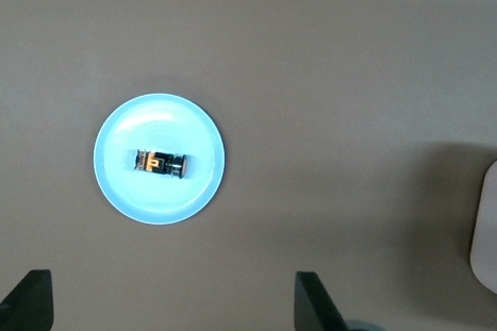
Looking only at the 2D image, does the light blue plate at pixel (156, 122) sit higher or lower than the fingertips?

Higher

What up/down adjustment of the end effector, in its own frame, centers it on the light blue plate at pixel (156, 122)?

Up 0.047 meters

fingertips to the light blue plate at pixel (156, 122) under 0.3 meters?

No

